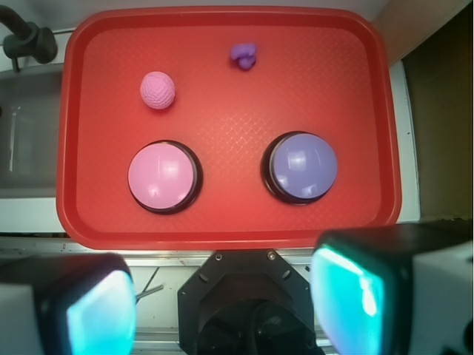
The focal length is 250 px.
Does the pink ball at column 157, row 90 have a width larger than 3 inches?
no
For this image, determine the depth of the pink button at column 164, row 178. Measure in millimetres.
263 millimetres
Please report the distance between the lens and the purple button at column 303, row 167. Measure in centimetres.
26.5 centimetres
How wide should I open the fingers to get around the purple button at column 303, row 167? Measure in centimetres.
7.6 centimetres
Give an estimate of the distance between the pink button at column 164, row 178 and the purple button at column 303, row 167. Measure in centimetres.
15.1 centimetres
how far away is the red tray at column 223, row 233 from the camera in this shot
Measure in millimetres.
286 millimetres
